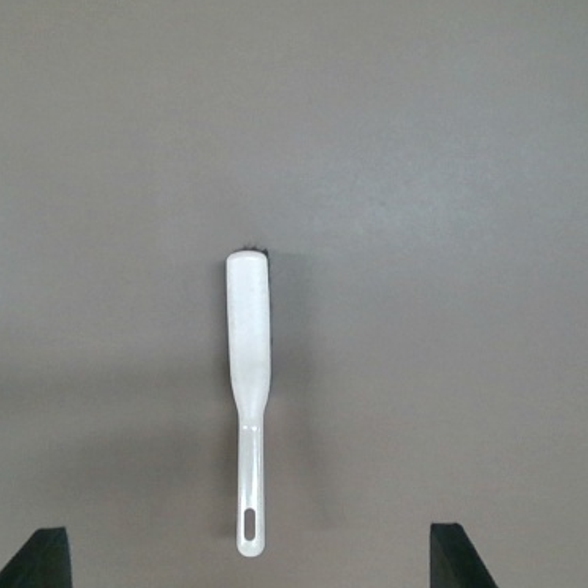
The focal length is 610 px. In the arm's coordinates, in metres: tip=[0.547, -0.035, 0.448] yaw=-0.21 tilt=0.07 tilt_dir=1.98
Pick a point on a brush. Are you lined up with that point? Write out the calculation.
Brush: pixel (249, 358)
Where the gripper would land: (295, 346)
Error right in the picture ≈ -0.042 m
Error up in the picture ≈ -0.007 m
Picture right, in the arm's axes = (cos(yaw), sin(yaw)) = (cos(-0.21), sin(-0.21)) = (0.978, -0.208)
Picture up, in the arm's axes = (-sin(yaw), cos(yaw)) = (0.208, 0.978)
Move = error right × picture right + error up × picture up = -0.042 × (0.978, -0.208) + (-0.007) × (0.208, 0.978) = (-0.043, 0.002) m
Goal = tip + move = (0.547, -0.035) + (-0.043, 0.002) = (0.504, -0.033) m
Length of the move = √((-0.043)² + 0.002²) = 0.043 m
Lined up (within 0.02 m)? 0.043 ≥ 0.02, so no
